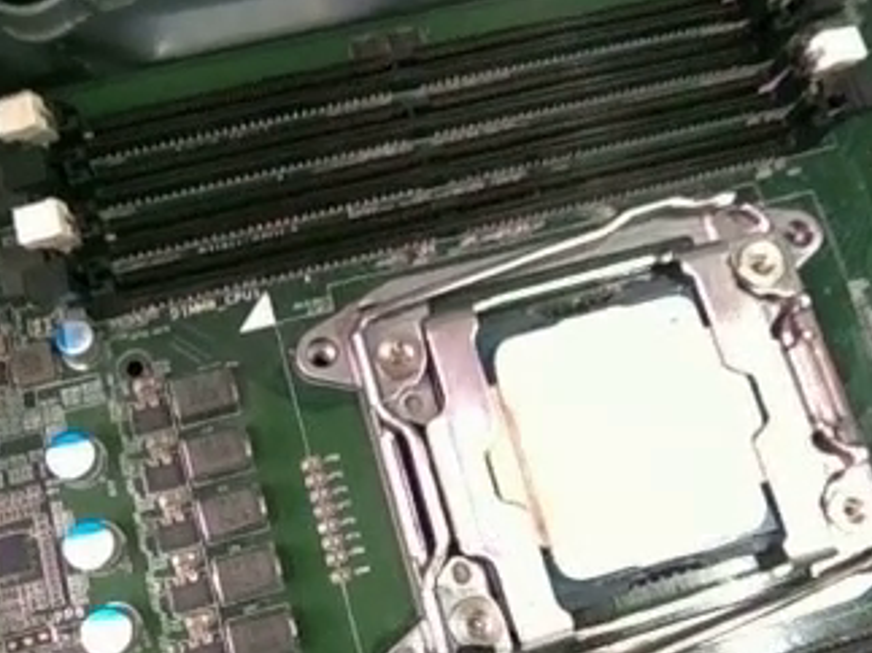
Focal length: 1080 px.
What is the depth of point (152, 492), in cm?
18.1
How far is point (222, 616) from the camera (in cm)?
17.5
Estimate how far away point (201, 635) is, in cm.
17.6
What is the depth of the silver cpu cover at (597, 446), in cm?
19.5
